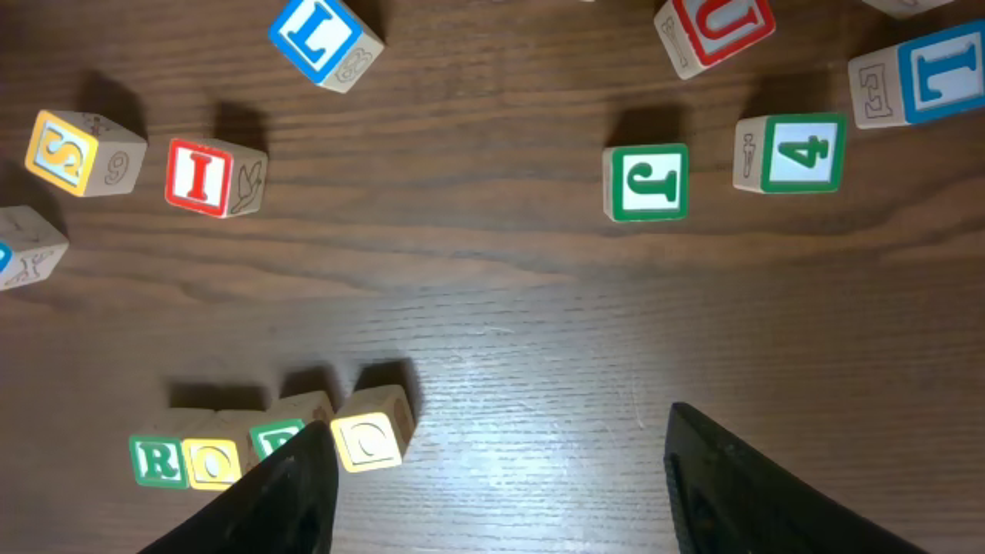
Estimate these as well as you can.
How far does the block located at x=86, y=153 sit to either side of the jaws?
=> Estimate: 18.1 centimetres left.
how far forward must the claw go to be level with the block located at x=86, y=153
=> 15.2 centimetres from the fingertips.
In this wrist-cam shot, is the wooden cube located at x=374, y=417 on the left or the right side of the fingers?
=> Left, I think.
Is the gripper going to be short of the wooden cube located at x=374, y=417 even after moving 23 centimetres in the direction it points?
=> No.
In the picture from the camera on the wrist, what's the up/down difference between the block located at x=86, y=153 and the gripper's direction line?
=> That's 2.9 centimetres up, gripper frame.
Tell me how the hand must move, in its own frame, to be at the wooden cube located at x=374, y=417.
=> Shift 5.5 centimetres left, 9.1 centimetres down and 11.7 centimetres forward.
